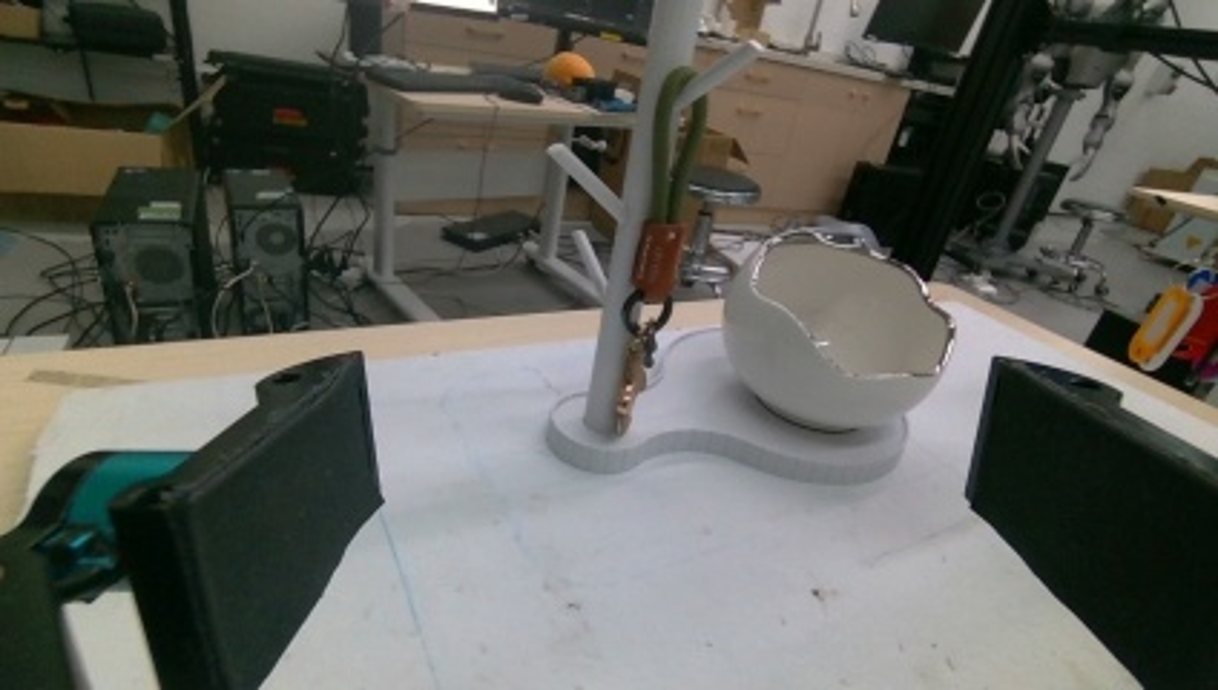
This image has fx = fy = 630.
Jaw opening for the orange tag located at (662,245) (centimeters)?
Width-wise, the orange tag located at (662,245) comes in at 2.2 centimeters.
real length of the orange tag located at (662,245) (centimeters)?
From one end to the other, the orange tag located at (662,245) is roughly 3.8 centimeters.
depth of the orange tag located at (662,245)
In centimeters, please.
Relative to the camera, the orange tag located at (662,245) sits at a depth of 28.5 centimeters.
